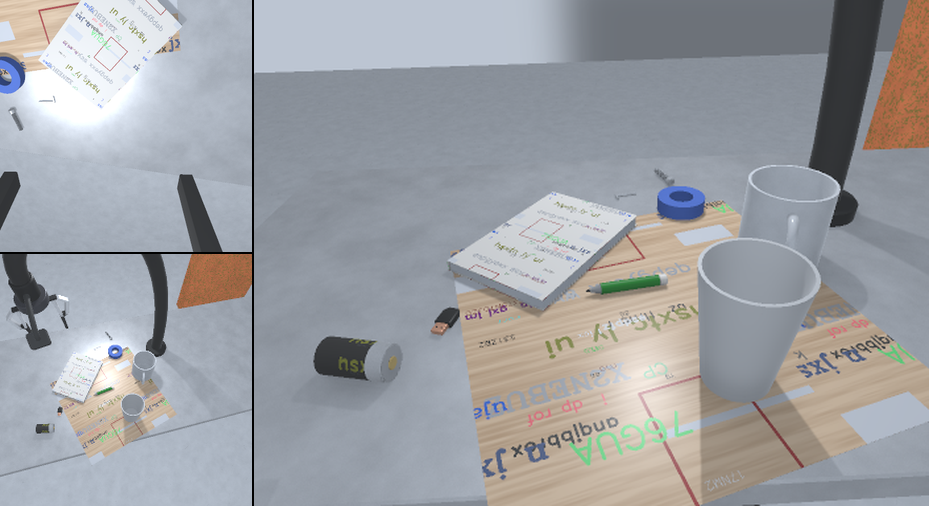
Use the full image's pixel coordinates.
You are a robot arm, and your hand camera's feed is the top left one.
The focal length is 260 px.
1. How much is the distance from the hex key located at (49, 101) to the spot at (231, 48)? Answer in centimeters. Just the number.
33.1
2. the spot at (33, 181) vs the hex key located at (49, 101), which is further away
spot at (33, 181)
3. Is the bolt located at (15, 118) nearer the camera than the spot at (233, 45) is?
no
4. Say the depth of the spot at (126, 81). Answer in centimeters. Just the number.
43.3
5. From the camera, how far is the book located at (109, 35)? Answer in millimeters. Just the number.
396
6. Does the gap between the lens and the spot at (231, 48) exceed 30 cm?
yes
